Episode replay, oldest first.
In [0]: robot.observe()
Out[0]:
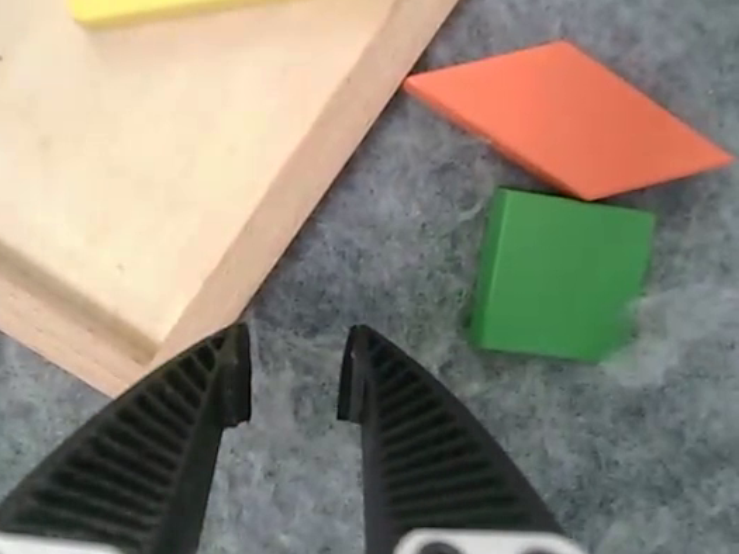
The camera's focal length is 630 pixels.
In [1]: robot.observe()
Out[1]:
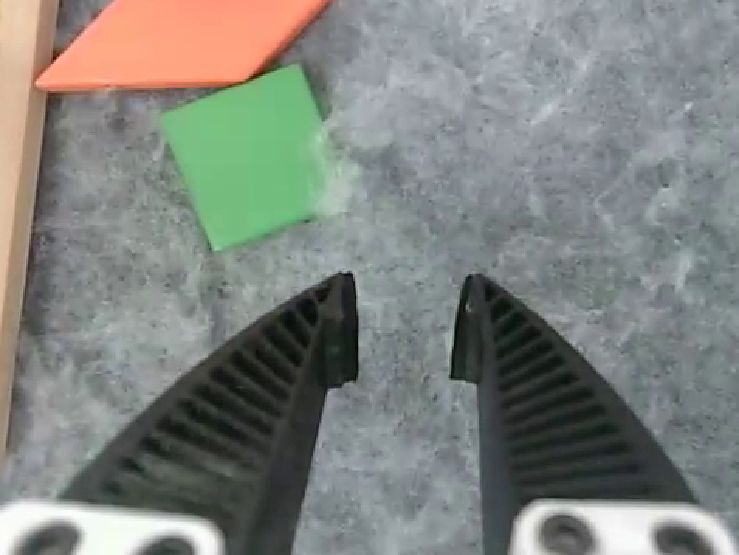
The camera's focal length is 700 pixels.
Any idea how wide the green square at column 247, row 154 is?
3.2 centimeters
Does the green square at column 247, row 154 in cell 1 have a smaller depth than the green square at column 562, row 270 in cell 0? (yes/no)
no
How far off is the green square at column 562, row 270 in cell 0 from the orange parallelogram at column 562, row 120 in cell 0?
3.3 centimeters
